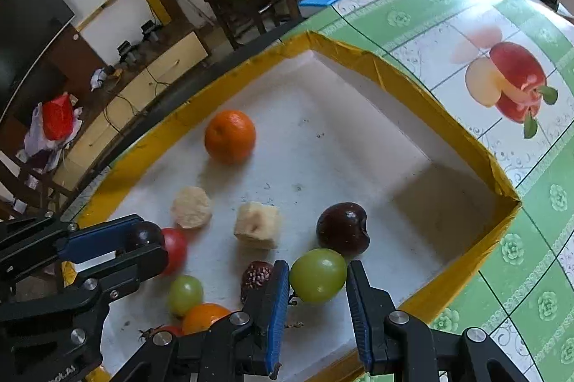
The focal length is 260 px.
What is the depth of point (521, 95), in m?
0.143
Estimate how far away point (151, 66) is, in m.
1.143
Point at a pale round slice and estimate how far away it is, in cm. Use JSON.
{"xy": [191, 207], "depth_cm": 16.0}
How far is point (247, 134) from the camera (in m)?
0.156
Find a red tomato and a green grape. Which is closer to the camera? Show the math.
Red tomato: pixel (175, 240), depth ~ 14.9 cm
Green grape: pixel (318, 273), depth ~ 11.2 cm
Compare the depths: 11.2 < 14.9
Answer: green grape
